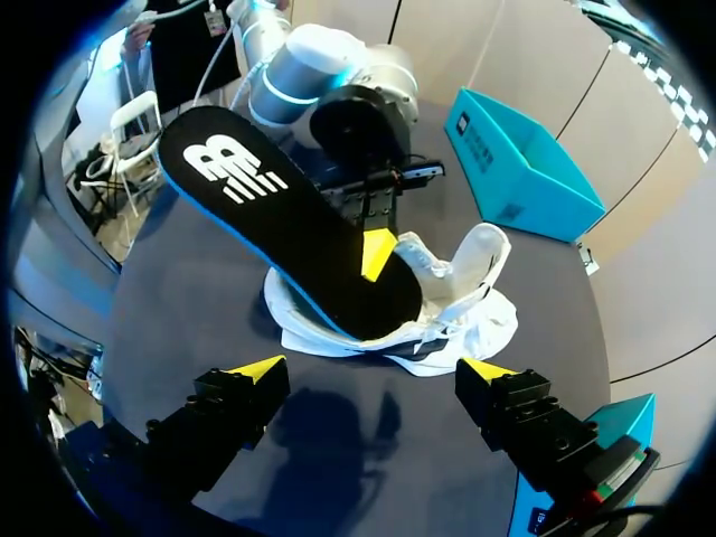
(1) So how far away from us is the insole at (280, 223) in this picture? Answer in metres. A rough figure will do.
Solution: 0.12 m
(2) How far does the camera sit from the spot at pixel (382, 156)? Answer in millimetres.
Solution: 191 mm
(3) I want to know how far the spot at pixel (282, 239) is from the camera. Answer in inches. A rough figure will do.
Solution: 5 in
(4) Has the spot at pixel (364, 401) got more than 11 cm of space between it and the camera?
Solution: yes
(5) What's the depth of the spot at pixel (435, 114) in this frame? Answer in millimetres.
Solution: 594 mm
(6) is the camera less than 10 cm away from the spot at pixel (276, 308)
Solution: no
